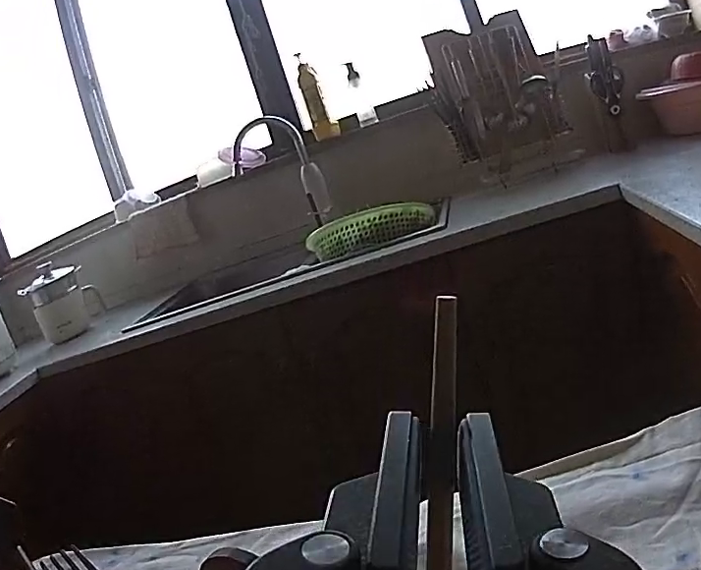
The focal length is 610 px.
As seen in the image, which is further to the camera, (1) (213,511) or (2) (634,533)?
(1) (213,511)

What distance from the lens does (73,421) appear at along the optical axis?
1322mm

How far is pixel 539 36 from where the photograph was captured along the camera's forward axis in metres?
1.50

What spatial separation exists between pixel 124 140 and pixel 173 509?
1145mm

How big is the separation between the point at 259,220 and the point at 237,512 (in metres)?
0.76

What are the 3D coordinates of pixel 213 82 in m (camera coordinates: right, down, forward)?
(-0.423, -0.603, 1.719)

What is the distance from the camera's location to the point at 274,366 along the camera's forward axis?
1.18 meters

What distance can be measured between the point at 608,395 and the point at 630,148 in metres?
0.56

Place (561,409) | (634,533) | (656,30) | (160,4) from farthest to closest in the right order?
1. (160,4)
2. (656,30)
3. (561,409)
4. (634,533)

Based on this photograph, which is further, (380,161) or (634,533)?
(380,161)

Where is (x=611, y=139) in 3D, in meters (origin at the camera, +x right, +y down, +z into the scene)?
(0.598, -0.339, 1.277)

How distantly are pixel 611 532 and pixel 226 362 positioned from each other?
981 mm

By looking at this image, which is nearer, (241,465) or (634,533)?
(634,533)

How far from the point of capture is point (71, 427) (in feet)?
4.36

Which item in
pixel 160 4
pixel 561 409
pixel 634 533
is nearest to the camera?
pixel 634 533

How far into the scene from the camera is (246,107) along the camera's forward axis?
5.641ft

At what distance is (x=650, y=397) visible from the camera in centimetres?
103.9

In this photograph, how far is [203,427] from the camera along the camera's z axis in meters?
1.26

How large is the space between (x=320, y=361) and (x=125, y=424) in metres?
0.51

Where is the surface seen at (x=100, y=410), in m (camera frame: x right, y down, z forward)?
(-0.585, 0.288, 1.300)

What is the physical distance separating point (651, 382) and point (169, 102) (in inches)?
60.76

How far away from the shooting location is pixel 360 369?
1.15m

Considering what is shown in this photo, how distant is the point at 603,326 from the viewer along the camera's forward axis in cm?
102.9
